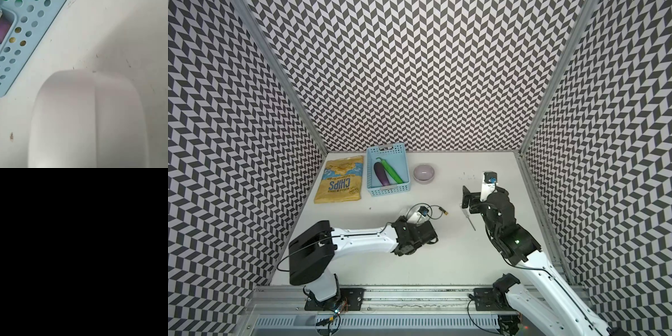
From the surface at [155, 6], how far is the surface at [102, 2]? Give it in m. 0.056 metres
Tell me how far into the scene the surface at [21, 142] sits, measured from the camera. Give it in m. 0.262 metres
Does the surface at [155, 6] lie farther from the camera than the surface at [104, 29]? No
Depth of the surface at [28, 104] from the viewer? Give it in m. 0.262 metres
